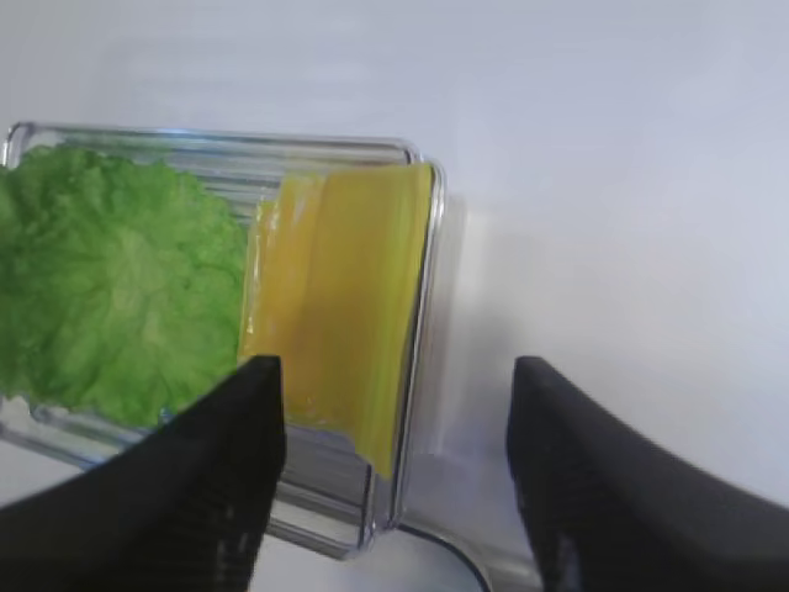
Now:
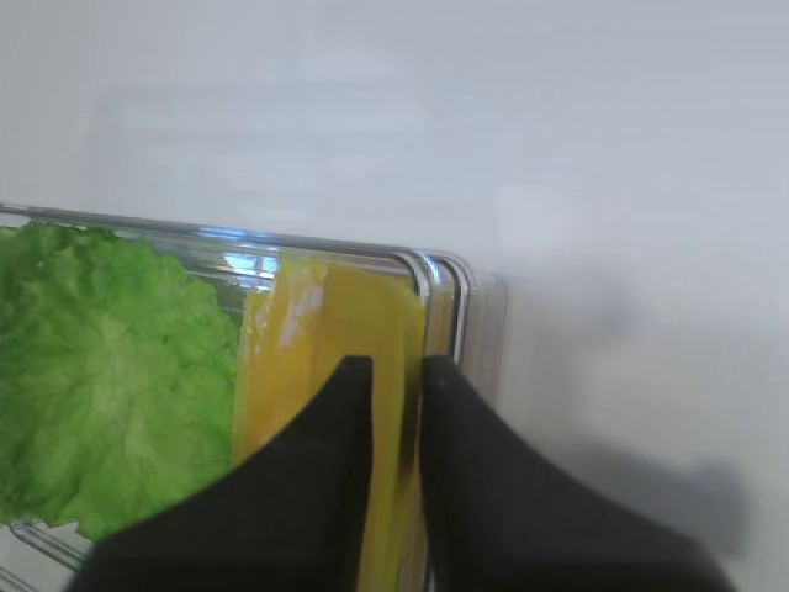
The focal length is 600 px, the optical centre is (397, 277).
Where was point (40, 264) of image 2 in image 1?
[71, 179]
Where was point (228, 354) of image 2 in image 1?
[237, 256]
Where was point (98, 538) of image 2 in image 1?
[116, 417]
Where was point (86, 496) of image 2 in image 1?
[105, 382]
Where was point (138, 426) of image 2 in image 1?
[154, 320]
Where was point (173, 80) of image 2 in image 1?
[179, 38]
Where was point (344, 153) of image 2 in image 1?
[334, 98]
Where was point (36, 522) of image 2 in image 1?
[57, 407]
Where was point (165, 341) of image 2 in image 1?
[180, 247]
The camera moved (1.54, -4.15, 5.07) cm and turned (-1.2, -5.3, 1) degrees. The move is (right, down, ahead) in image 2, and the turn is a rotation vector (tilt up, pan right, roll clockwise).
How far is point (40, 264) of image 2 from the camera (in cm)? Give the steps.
Same point in image 1: (71, 179)
Lens distortion: small
Without the rotation = (71, 179) rotated by (1.2, 5.3, -1) degrees = (137, 176)
Disparity in x = 137 − 40 = 97 px
Pixels from centre = 137 − 397 = -260 px
Depth = (focal length × move right − pixels from centre × move ahead) ÷ disparity = (600 × 1.54 − (-260) × 5.07) ÷ 97 = (924 − (-1318.2)) ÷ 97 = 2242.2 ÷ 97 = 23.1 cm
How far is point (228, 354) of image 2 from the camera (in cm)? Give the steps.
Same point in image 1: (237, 256)
Lens distortion: small
Without the rotation = (237, 256) rotated by (1.2, 5.3, -1) degrees = (295, 246)
Disparity in y = 246 − 354 = -108 px
Pixels from centre = 246 − 277 = -31 px
Depth = (focal length × move down − pixels from centre × move ahead) ÷ disparity = (600 × (-4.15) − (-31) × 5.07) ÷ (-108) = (-2490 − (-157.17)) ÷ (-108) = -2332.83 ÷ (-108) = 21.6 cm
